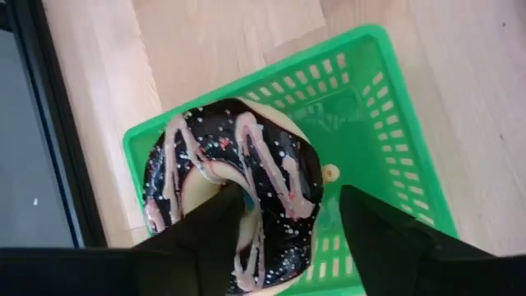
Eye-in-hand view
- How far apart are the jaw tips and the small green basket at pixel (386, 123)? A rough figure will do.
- 7 cm
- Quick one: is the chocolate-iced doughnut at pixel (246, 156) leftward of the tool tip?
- Yes
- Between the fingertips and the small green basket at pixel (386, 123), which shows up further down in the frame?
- The fingertips
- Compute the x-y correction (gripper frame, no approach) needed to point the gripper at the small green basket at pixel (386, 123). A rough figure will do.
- Right by 5 cm; up by 2 cm
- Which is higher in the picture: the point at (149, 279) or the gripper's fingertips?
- The gripper's fingertips
